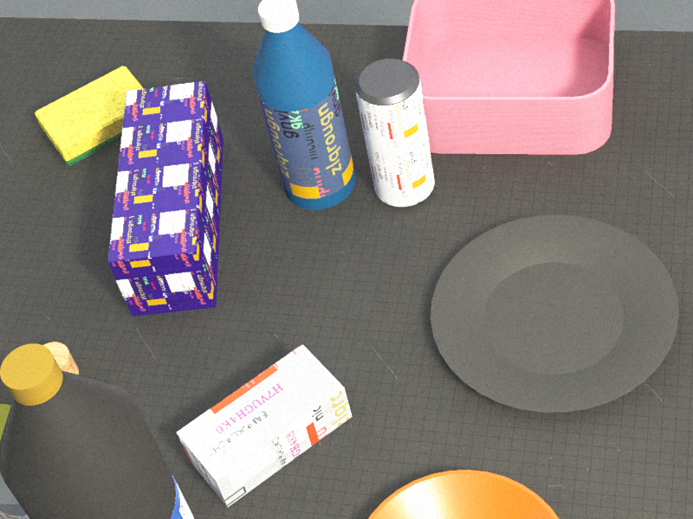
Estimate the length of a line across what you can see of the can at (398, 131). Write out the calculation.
Physical size ≈ 5.2 cm
Opposite edges: (365, 138), (426, 127)
Size in pixels = √((426 − 365)² + (138 − 127)²) = 62 px
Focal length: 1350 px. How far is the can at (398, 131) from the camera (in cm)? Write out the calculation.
Depth = focal length × physical size / size in pixels = 1350 × 5.2 / 62 = 113.2 cm
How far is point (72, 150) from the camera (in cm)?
125.6
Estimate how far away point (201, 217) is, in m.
1.116
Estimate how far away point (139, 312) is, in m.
1.139
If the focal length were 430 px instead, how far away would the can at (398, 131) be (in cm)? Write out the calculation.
Depth = focal length × physical size / size in pixels = 430 × 5.2 / 62 = 36.1 cm
